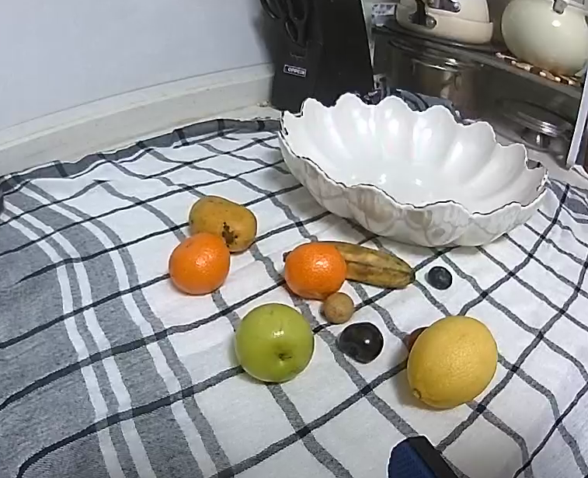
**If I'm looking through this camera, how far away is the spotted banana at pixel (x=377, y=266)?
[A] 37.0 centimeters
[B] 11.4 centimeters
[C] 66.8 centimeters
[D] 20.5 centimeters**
A

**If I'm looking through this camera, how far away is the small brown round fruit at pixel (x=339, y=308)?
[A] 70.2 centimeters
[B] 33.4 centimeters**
B

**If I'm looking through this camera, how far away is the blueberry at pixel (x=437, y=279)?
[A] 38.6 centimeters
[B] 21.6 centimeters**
A

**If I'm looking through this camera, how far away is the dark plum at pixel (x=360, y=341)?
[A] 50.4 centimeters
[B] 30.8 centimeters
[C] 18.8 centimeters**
B

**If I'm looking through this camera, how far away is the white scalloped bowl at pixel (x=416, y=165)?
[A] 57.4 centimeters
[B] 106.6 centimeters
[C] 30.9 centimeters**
A

